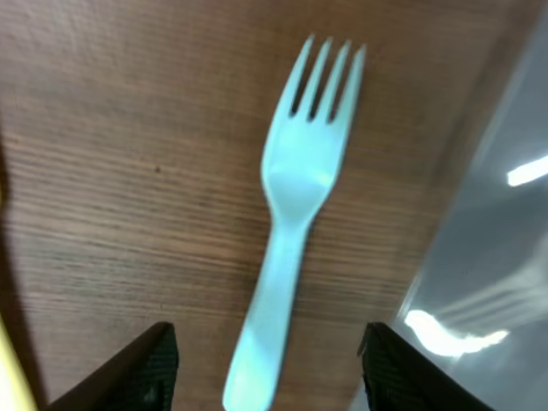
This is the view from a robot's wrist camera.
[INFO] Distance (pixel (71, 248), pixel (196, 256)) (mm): 45
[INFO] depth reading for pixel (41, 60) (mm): 110
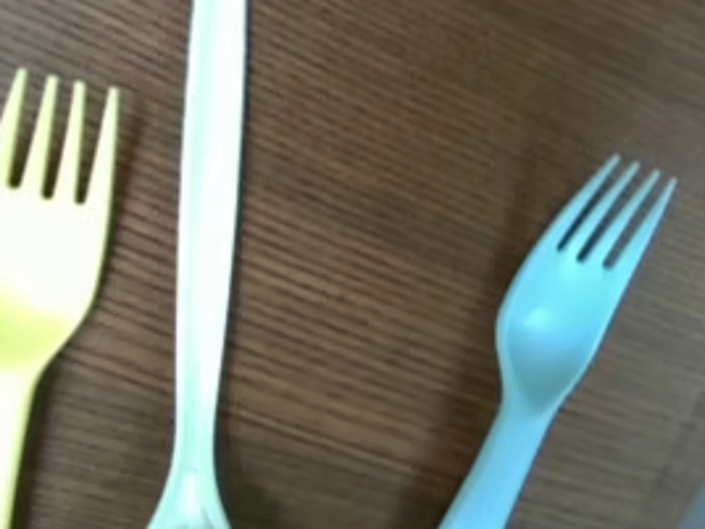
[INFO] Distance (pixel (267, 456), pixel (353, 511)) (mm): 25
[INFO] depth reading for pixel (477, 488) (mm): 191
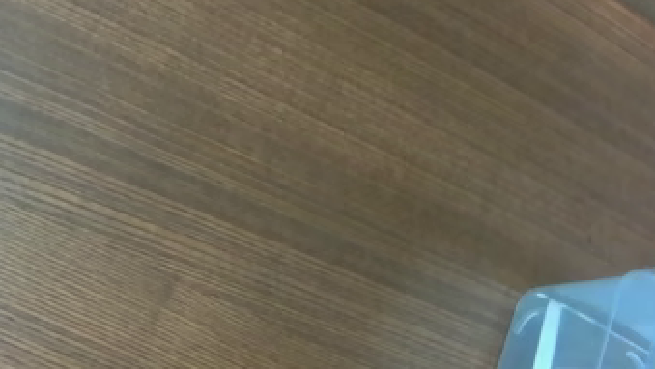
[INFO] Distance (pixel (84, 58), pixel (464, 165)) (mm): 206
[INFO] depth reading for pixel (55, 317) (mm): 247
